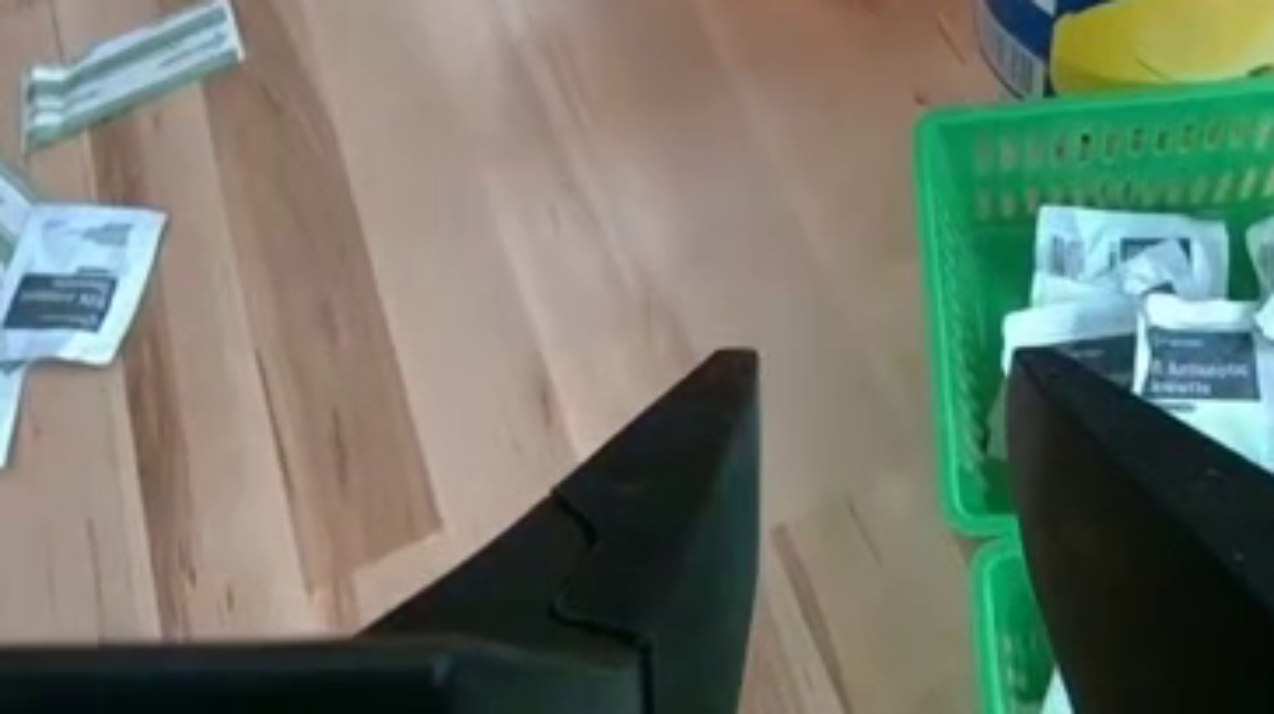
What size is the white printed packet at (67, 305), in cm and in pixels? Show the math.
True size: about 5.5 cm
Endpoints: (50, 360), (98, 206)
Size in pixels = sqrt((98 - 50)^2 + (360 - 206)^2) = 161 px
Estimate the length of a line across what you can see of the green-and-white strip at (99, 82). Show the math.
True size: about 8.4 cm
Endpoints: (24, 112), (236, 29)
Size in pixels = sqrt((236 - 24)^2 + (112 - 29)^2) = 228 px
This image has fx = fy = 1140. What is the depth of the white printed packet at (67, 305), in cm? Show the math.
Distance from the camera = focal length * true size / size in pixels = 1140 * 5.5 / 161 = 38.9 cm
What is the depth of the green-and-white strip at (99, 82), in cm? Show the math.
Distance from the camera = focal length * true size / size in pixels = 1140 * 8.4 / 228 = 42.0 cm
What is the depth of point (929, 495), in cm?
31.9
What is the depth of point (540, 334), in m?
0.356
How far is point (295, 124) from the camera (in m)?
0.404
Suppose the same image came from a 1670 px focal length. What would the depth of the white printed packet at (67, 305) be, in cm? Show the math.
Distance from the camera = focal length * true size / size in pixels = 1670 * 5.5 / 161 = 57.0 cm
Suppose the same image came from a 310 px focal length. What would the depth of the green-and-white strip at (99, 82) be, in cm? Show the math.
Distance from the camera = focal length * true size / size in pixels = 310 * 8.4 / 228 = 11.4 cm
